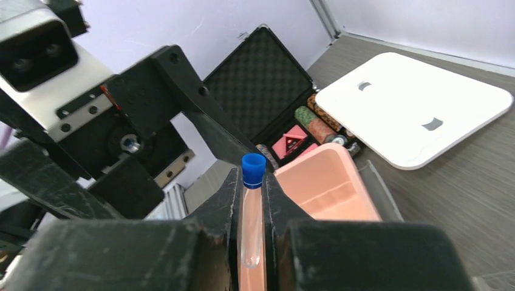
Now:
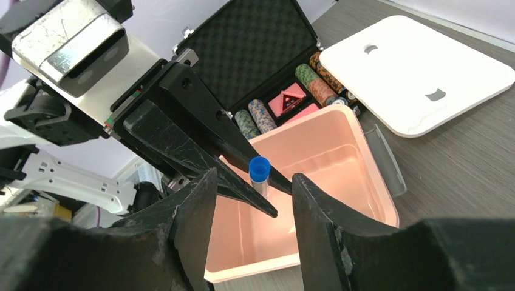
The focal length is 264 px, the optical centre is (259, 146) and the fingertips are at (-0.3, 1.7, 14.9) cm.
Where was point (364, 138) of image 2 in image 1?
[358, 174]
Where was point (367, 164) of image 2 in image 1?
[362, 201]
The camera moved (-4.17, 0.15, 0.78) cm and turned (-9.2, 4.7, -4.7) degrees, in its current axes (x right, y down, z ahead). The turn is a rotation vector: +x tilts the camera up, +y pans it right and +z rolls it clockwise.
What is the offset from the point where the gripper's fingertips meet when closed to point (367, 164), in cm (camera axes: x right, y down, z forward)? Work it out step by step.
Same point in image 1: (362, 201)
Lens distortion: small
Without the rotation = (362, 201) rotated by (9.2, -4.7, 4.7) degrees = (333, 164)
Parallax in x = 333 - 367 = -34 px
Pixels from centre = 333 - 259 = 74 px
Depth = (focal length · move right - pixels from centre · move ahead) / parallax = (264 · (-4.17) - 74 · 0.78) / (-34) = (-1100.88 - 57.72) / (-34) = -1158.6 / (-34) = 34.1 cm
Right of the camera ≈ 14.1 cm
Down from the camera ≈ 2.4 cm
From the fingertips = (right, down, depth) - fingertips = (14.1, 2.4, 34.1) - (-0.3, 1.7, 14.9) = (14.4, 0.7, 19.2) cm
Between the fingers? no
